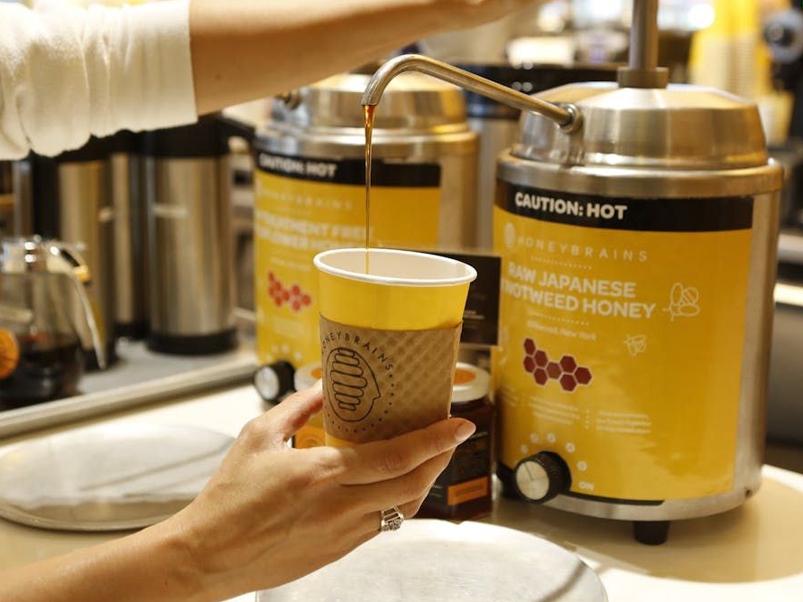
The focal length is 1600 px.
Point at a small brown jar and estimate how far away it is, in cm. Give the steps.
Position in the image: (468, 456)
Edges: (457, 518), (479, 367)
Apparent size = sqrt((479 - 457)^2 + (518 - 367)^2) = 153 px
Actual size: about 10.9 cm
Distance = focal length * actual size / apparent size = 1600 * 10.9 / 153 = 114.0 cm
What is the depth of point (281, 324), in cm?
133.7
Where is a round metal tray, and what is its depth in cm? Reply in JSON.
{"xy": [102, 476], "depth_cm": 121.8}
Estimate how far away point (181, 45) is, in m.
1.280
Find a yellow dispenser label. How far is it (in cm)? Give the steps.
Position in the image: (623, 338)
Edges: (601, 198), (647, 499)
Apparent size = sqrt((647 - 601)^2 + (499 - 198)^2) = 304 px
Actual size: about 21.1 cm
Distance = focal length * actual size / apparent size = 1600 * 21.1 / 304 = 111.1 cm
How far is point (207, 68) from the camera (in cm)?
129.4
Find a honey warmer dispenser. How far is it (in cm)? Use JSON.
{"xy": [632, 286], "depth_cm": 108.9}
